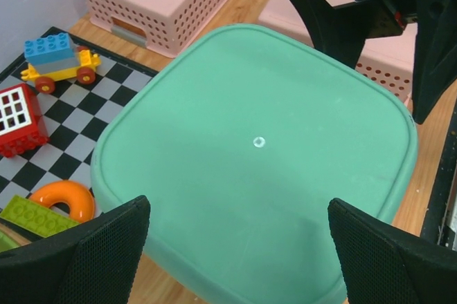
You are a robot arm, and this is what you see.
Question: In the approach direction, what's the distance between the fingertips and the red block?
Answer: 0.240 m

Question: What's the horizontal offset of the red block from the tool tip in this view?
Answer: left 0.329 m

